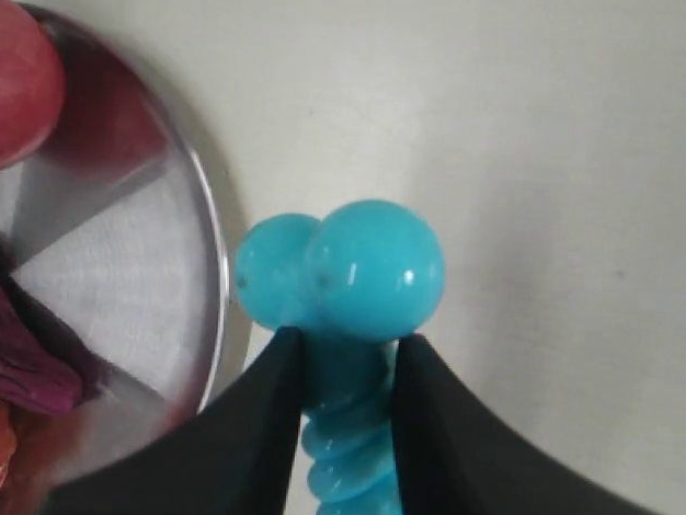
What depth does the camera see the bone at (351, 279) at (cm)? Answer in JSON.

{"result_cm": 10.2}

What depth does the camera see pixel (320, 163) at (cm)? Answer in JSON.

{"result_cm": 22.2}

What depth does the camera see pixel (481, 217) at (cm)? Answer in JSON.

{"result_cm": 20.6}

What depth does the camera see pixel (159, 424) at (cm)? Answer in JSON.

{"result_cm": 24.4}

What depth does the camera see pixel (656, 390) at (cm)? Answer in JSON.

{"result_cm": 19.6}

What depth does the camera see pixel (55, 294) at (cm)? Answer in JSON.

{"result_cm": 26.0}

